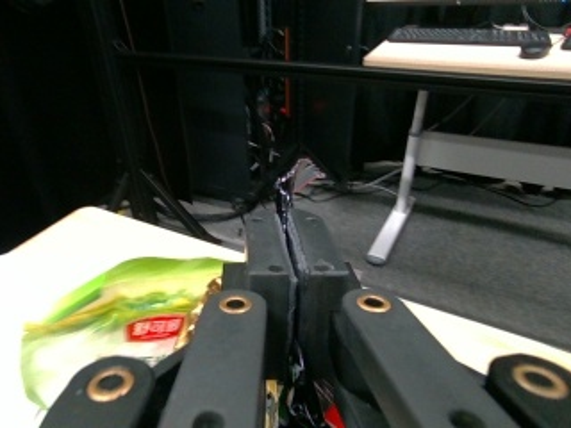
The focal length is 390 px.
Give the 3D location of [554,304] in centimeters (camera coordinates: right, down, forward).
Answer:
(87.7, 29.7, 135.6)

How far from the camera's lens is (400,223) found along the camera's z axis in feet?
5.51

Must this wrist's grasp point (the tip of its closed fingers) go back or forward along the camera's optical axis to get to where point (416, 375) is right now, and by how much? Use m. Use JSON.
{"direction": "back", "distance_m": 0.057}

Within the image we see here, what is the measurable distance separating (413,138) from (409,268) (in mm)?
511

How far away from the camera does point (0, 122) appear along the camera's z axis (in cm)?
108.5

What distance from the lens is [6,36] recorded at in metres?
1.04

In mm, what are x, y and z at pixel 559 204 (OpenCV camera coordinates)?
(1242, -45, 1885)

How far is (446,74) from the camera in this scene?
0.93 metres

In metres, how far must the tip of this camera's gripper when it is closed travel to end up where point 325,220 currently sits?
1.66

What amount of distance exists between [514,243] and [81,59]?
70.17 inches

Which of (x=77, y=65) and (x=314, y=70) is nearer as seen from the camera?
(x=314, y=70)

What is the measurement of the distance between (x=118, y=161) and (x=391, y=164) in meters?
1.36

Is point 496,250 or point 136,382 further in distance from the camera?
point 496,250

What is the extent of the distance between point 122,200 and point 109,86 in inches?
17.77

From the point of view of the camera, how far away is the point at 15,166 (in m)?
1.16

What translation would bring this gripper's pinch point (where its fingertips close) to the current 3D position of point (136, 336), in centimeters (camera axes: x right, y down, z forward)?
(-8.9, 6.8, 11.6)

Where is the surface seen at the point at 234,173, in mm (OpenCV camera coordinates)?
(-231, -179, 1725)

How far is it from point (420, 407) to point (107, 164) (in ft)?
5.40

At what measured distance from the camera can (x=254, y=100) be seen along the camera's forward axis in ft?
5.79

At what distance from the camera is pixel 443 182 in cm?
203.7

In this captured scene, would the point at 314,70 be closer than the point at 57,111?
Yes

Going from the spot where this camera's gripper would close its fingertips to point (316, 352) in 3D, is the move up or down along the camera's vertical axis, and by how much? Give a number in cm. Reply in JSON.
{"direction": "down", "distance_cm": 2.2}

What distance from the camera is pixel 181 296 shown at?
23.6 centimetres

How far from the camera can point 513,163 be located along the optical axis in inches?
60.59

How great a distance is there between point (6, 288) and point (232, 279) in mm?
495

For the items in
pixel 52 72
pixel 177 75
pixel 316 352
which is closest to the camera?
pixel 316 352

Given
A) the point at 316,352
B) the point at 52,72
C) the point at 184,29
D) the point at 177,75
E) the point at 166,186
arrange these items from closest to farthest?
the point at 316,352 < the point at 52,72 < the point at 184,29 < the point at 177,75 < the point at 166,186
